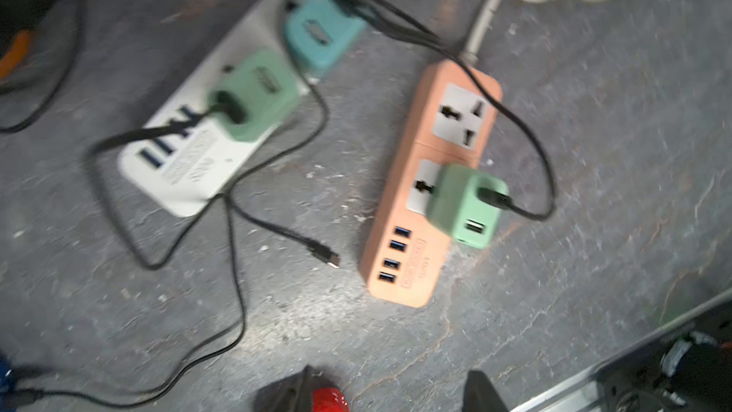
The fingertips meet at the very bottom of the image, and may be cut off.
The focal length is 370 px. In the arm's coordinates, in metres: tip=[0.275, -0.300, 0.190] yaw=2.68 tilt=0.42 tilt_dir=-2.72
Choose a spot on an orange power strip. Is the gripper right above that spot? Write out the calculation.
Orange power strip: pixel (453, 114)
Going straight down, the gripper lands at: (315, 233)
Error right in the image ≈ 0.090 m
Error up in the image ≈ 0.078 m
Image right, in the arm's axes = (cos(yaw), sin(yaw)) = (cos(2.68), sin(2.68)) = (-0.895, 0.445)
Image up, in the arm's axes = (-sin(yaw), cos(yaw)) = (-0.445, -0.895)
Move = error right * image right + error up * image up = 0.090 * (-0.895, 0.445) + 0.078 * (-0.445, -0.895) = (-0.115, -0.030) m
New position = tip + move = (0.275, -0.300) + (-0.115, -0.030) = (0.160, -0.330) m
Distance to move = sqrt((-0.115)^2 + (-0.030)^2) = 0.119 m
Lined up (within 0.02 m)? 0.119 >= 0.02, so no
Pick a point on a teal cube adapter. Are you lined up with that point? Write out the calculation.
Teal cube adapter: pixel (463, 216)
Going straight down, the gripper lands at: (315, 233)
Error right in the image ≈ 0.076 m
Error up in the image ≈ 0.022 m
Image right, in the arm's axes = (cos(yaw), sin(yaw)) = (cos(2.68), sin(2.68)) = (-0.895, 0.445)
Image up, in the arm's axes = (-sin(yaw), cos(yaw)) = (-0.445, -0.895)
Move = error right * image right + error up * image up = 0.076 * (-0.895, 0.445) + 0.022 * (-0.445, -0.895) = (-0.078, 0.014) m
New position = tip + move = (0.275, -0.300) + (-0.078, 0.014) = (0.197, -0.286) m
Distance to move = sqrt((-0.078)^2 + 0.014^2) = 0.079 m
Lined up (within 0.02 m)? 0.079 >= 0.02, so no
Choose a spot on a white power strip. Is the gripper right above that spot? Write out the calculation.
White power strip: pixel (180, 168)
Going straight down, the gripper lands at: (315, 233)
Error right in the image ≈ -0.077 m
Error up in the image ≈ 0.048 m
Image right, in the arm's axes = (cos(yaw), sin(yaw)) = (cos(2.68), sin(2.68)) = (-0.895, 0.445)
Image up, in the arm's axes = (-sin(yaw), cos(yaw)) = (-0.445, -0.895)
Move = error right * image right + error up * image up = -0.077 * (-0.895, 0.445) + 0.048 * (-0.445, -0.895) = (0.048, -0.077) m
New position = tip + move = (0.275, -0.300) + (0.048, -0.077) = (0.323, -0.377) m
Distance to move = sqrt(0.048^2 + (-0.077)^2) = 0.091 m
Lined up (within 0.02 m)? 0.091 >= 0.02, so no
